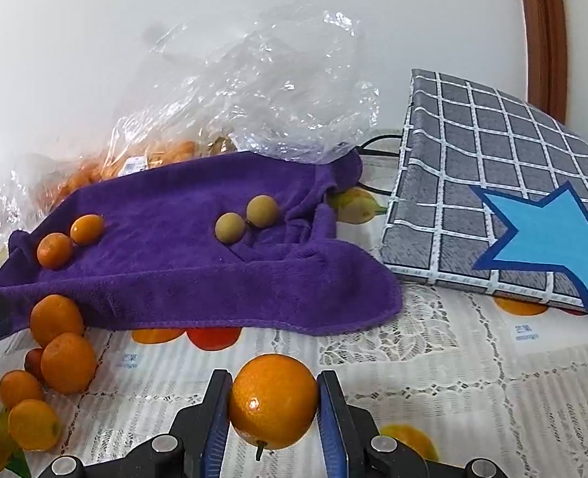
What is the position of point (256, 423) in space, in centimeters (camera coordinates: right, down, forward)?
(-1.1, 5.7, 9.3)

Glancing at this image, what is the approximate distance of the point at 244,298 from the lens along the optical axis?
193 mm

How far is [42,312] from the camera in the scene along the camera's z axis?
0.607 ft

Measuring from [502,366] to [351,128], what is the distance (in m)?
0.254

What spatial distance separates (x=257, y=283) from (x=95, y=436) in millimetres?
133

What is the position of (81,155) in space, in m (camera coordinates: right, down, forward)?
(-0.412, -0.183, 0.556)

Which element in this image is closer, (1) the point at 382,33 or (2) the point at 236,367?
(2) the point at 236,367

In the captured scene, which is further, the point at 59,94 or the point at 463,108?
the point at 59,94

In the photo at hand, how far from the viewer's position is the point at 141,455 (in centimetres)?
6.2

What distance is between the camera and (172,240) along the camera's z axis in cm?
29.2

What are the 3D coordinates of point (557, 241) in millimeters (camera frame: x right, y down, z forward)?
(195, -8, 194)

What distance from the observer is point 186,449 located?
6.8cm

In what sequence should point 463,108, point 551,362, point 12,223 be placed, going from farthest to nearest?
point 12,223
point 463,108
point 551,362

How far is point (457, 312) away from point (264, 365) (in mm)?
134

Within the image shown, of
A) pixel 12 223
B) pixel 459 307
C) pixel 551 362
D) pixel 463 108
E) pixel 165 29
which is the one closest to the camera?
pixel 551 362

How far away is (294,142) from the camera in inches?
13.56

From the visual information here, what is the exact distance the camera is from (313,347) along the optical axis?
18.2 cm

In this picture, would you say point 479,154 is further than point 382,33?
No

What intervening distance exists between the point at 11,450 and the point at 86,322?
117 millimetres

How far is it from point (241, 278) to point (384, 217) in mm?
152

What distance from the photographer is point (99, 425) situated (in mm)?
147

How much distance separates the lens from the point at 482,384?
5.60 inches

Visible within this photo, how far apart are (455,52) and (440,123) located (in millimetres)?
248
